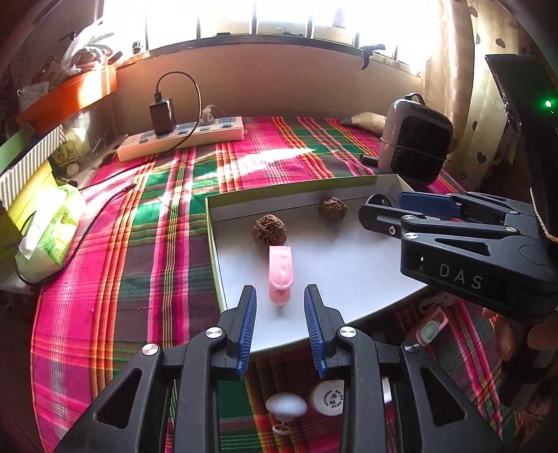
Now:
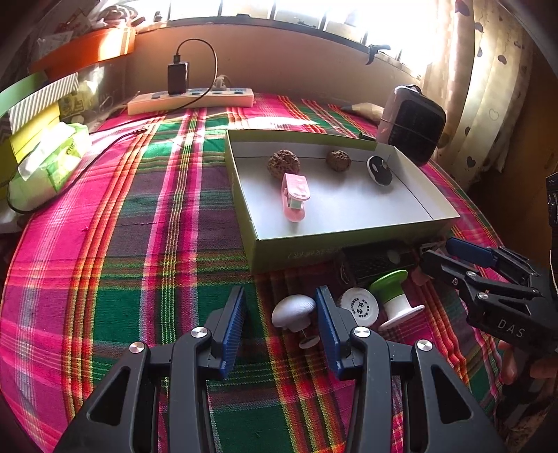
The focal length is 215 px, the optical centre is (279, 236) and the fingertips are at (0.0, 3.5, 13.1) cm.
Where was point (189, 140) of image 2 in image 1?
[176, 198]
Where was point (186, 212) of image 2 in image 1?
[176, 296]
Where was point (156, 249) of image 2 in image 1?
[155, 336]
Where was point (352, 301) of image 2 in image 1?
[325, 393]
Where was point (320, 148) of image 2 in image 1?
[312, 195]
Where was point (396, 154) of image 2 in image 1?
[399, 184]
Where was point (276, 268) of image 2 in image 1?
[261, 358]
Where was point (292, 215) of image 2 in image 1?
[276, 299]
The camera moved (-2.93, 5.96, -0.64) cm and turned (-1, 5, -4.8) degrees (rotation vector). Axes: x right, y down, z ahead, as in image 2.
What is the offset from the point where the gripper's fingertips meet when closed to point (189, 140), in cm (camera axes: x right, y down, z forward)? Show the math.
Same point in image 1: (176, 198)
Lens distortion: too large to triangulate
Depth by eye: about 23.7 cm
Right of the camera: about -11.4 cm
Down from the camera: about -12.3 cm
From the fingertips = (right, down, depth) - fingertips = (-11.4, -12.3, 23.7) - (0.0, 3.5, 13.1) = (-11.4, -15.8, 10.6) cm
If I closed now, would that point be between the fingertips? no
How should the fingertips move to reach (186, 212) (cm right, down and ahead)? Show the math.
Same point in image 1: (176, 296)
Lens distortion: too large to triangulate
Depth by eye: about 16.1 cm
Right of the camera: about -7.4 cm
Down from the camera: about -2.0 cm
From the fingertips = (right, down, depth) - fingertips = (-7.4, -2.0, 16.1) - (0.0, 3.5, 13.1) = (-7.4, -5.5, 3.0) cm
If I closed now, would that point be between the fingertips? no
